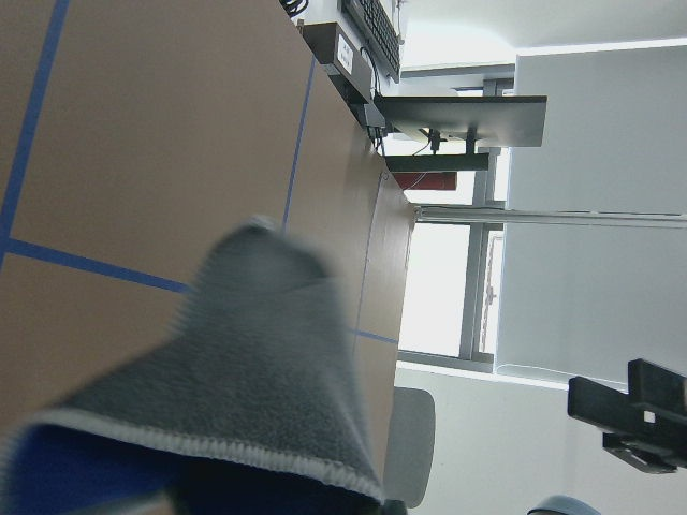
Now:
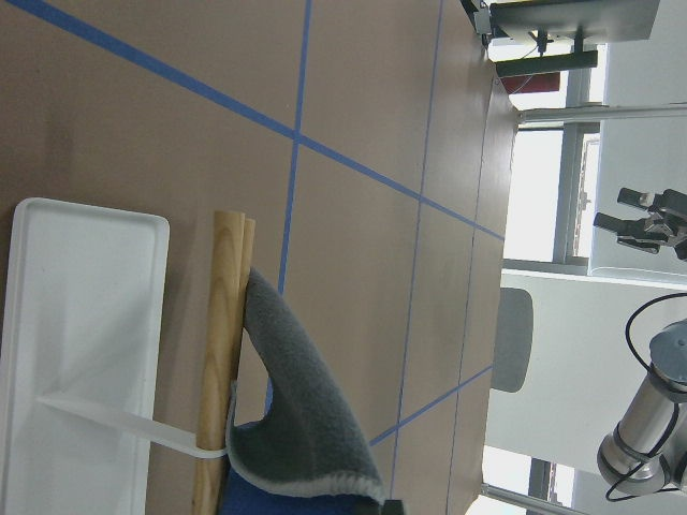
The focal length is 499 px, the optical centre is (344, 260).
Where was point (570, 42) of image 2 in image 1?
[462, 143]
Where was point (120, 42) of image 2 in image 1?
out of view
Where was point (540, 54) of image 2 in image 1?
[433, 152]
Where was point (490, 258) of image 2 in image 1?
[379, 365]
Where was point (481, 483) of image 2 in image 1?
out of view
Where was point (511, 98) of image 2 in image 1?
[406, 193]
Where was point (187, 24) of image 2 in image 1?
out of view
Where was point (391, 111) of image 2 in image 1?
[220, 204]
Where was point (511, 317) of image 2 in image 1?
[411, 421]
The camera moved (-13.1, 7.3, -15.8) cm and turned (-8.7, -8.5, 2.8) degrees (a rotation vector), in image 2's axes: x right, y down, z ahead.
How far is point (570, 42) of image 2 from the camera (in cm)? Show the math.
Match in image 1: (462, 143)
Lens distortion: small
Corrected for the turn = (462, 143) rotated by (8.7, 8.5, -2.8) degrees = (544, 43)
Disparity in x = 544 - 570 = -26 px
Pixels from centre = 544 - 344 = 200 px
Depth = (focal length · move right - pixels from centre · move ahead) / disparity = (499 · (-13.1) - 200 · (-15.8)) / (-26) = (-6536.9 - (-3160)) / (-26) = -3376.9 / (-26) = 129.9 cm
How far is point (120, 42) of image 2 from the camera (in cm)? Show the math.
Match in image 1: out of view, so can't triangulate
Estimated depth ≈ 33.2 cm
